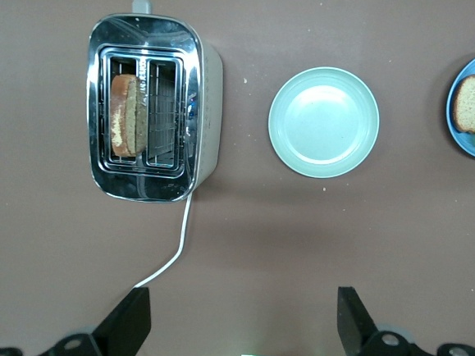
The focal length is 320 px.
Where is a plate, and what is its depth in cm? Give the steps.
Pixel: (323, 120)
Opposite edges: (268, 122), (378, 122)
Size in the image = 378 − 268 = 110 px
True size ≈ 19.8 cm
Depth = focal length × true size ÷ size in the image = 320 × 19.8 ÷ 110 = 57.6 cm
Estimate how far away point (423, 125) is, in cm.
59.2
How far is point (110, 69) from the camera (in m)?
0.411
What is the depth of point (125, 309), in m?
0.126
